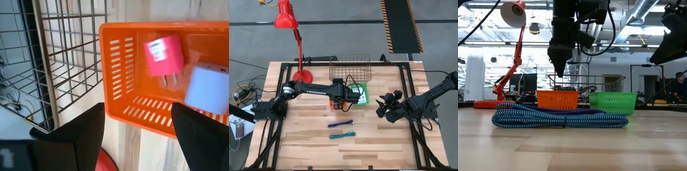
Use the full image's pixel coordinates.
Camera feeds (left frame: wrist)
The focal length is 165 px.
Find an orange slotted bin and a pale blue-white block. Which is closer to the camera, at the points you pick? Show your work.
Orange slotted bin: pixel (123, 65), depth ≈ 20.9 cm
Pale blue-white block: pixel (212, 88), depth ≈ 15.8 cm
Depths: 15.8 < 20.9
Answer: pale blue-white block
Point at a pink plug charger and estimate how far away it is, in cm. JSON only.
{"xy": [164, 57], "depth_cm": 16.6}
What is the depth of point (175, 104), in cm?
10.2
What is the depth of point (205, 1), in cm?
16.2
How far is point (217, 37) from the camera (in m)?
0.17
